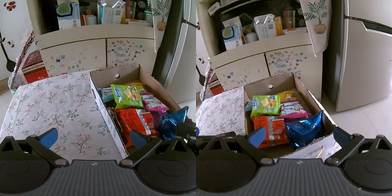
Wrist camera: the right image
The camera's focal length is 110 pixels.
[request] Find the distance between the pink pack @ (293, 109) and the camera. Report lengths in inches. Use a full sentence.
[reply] The camera sees the pink pack @ (293, 109) at a depth of 11.4 inches.
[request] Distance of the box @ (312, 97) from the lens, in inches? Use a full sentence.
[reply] The distance from the camera to the box @ (312, 97) is 12.2 inches.
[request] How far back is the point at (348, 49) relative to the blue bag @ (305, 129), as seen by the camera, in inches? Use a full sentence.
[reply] Relative to the camera, the point at (348, 49) is deeper than the blue bag @ (305, 129) by 7.1 inches.
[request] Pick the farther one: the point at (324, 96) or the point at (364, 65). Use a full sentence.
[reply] Of the two, the point at (324, 96) and the point at (364, 65), the farther is the point at (324, 96).
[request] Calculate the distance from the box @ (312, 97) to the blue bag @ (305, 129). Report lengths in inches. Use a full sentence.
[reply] The actual distance between the box @ (312, 97) and the blue bag @ (305, 129) is close to 4.8 inches.
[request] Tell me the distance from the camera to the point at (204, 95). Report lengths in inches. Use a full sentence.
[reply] The point at (204, 95) has a depth from the camera of 30.8 inches.
